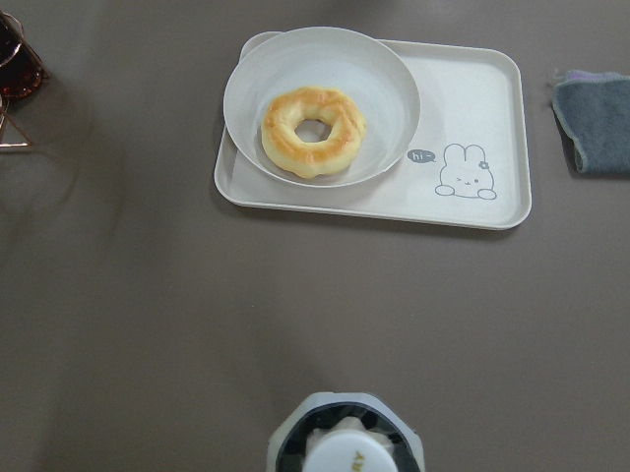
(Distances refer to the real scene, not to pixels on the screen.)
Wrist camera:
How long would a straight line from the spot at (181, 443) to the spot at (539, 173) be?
42 centimetres
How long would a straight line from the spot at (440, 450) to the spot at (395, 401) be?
5 centimetres
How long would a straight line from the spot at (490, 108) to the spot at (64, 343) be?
48 centimetres
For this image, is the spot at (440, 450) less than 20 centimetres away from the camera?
No
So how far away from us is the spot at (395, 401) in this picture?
38 centimetres
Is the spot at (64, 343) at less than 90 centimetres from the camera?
Yes
